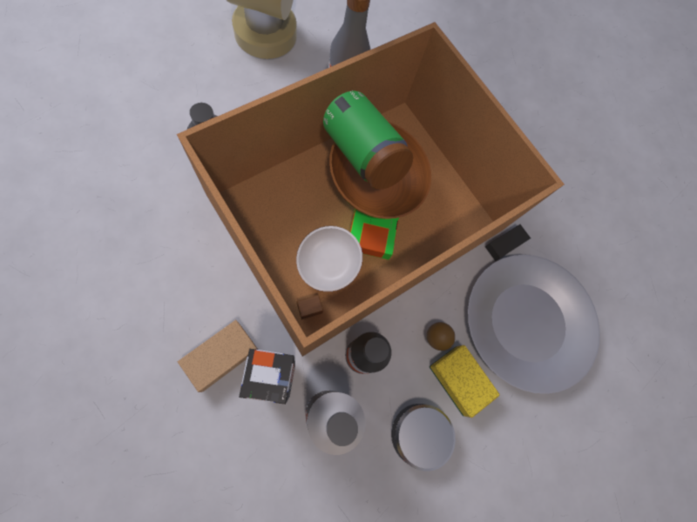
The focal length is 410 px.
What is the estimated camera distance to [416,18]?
814 mm

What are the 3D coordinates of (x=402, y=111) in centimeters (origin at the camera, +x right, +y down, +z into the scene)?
(9.8, -27.2, 74.3)

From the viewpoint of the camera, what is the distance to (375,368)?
0.522 m

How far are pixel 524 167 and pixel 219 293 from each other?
18.91 inches

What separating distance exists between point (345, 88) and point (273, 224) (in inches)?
9.21

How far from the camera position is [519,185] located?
0.602 metres

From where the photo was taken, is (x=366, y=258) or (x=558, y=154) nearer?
(x=366, y=258)

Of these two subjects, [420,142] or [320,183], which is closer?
[320,183]

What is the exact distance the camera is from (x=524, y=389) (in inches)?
23.89

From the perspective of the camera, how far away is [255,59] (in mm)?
741

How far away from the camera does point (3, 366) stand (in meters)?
0.552

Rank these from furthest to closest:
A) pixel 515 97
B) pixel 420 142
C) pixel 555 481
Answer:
1. pixel 515 97
2. pixel 420 142
3. pixel 555 481

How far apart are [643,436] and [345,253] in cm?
53.9

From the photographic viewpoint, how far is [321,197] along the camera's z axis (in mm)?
676

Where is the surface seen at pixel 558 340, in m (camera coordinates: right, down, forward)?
(0.337, 0.128, 0.652)

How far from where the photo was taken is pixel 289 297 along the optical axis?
0.622 m

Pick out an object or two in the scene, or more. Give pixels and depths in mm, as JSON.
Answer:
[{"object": "bowl", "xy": [329, 258], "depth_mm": 628}, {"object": "block", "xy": [309, 307], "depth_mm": 593}, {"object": "bottle", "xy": [368, 353], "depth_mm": 499}, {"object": "jar", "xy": [368, 140], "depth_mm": 507}]

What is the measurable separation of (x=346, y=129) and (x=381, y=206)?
0.503 ft
